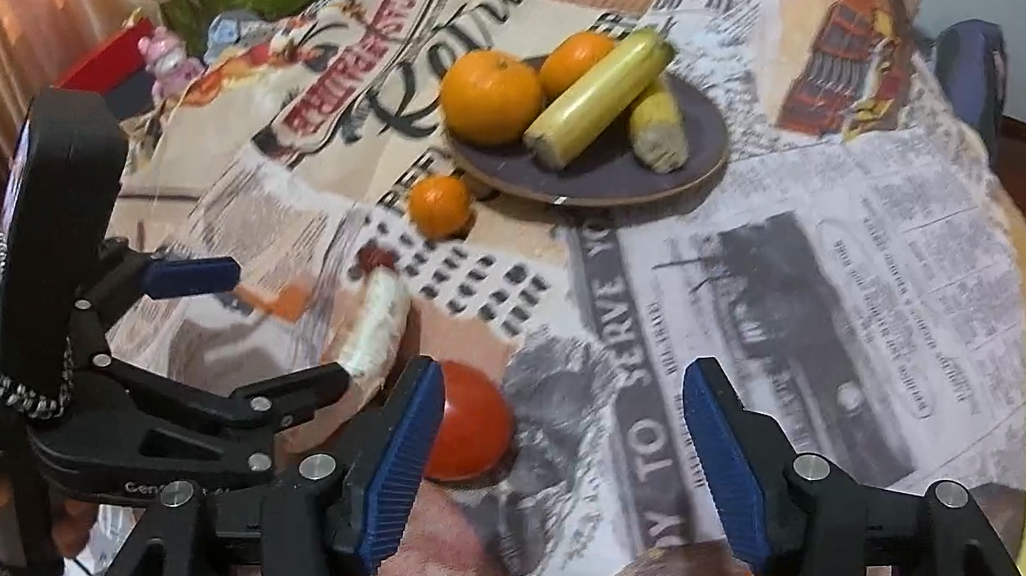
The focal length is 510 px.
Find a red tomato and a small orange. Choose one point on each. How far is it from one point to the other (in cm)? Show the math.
Red tomato: pixel (473, 440), depth ≈ 17.7 cm
Small orange: pixel (491, 94), depth ≈ 29.8 cm
Difference in the image plane ≈ 16.6 cm
Depth difference = 29.8 - 17.7 = 12.1 cm
Straight-line distance = √(difference in the image plane² + depth difference²) = √(16.6² + 12.1²) = 20.5 cm
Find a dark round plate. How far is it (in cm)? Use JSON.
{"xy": [604, 175], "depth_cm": 31.4}
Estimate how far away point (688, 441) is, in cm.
20.5
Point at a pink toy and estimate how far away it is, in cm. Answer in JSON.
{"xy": [169, 65], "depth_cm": 73.2}
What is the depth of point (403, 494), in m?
0.08
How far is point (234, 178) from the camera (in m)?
0.32
